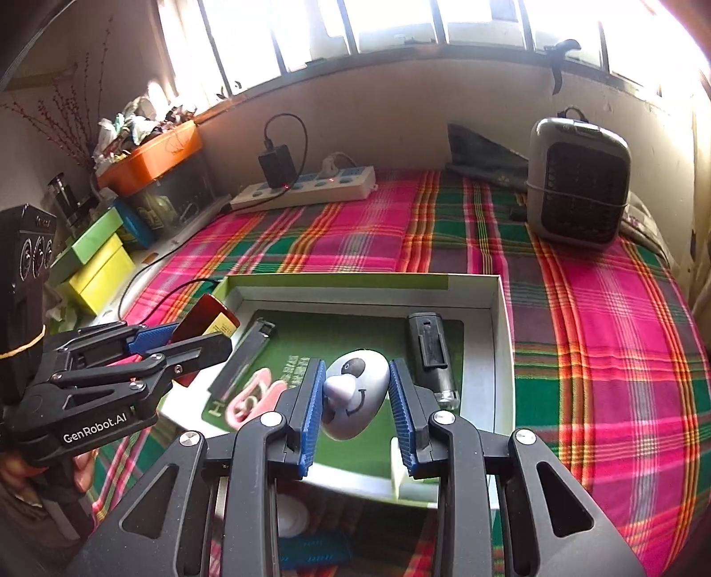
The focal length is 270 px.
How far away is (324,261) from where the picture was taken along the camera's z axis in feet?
0.934

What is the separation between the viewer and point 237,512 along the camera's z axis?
0.040 metres

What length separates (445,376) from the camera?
0.147 meters

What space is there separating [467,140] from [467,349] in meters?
0.326

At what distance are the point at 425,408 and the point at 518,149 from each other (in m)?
0.423

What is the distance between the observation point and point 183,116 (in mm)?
390

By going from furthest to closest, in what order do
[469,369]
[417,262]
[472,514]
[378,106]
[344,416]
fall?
[378,106] → [417,262] → [469,369] → [344,416] → [472,514]

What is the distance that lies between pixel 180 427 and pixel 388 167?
0.468 meters

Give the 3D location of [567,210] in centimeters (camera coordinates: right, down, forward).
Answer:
(20.8, -8.6, 19.6)

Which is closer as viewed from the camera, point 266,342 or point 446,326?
point 446,326

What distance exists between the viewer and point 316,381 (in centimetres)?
10.2

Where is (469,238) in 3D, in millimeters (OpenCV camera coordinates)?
(123, -64, 267)

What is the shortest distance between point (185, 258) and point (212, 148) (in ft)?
0.972

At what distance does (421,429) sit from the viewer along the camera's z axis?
0.232 feet

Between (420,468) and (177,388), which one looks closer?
(420,468)

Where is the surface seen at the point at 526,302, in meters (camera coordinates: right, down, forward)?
(0.143, 0.003, 0.194)

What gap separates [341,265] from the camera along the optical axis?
273 millimetres

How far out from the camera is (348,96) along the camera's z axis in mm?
357

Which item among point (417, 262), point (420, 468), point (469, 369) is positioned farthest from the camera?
point (417, 262)

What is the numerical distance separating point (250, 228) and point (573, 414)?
44.6cm

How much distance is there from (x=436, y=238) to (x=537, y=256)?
0.110 m

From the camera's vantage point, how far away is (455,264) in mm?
240

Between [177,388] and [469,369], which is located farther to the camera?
[177,388]
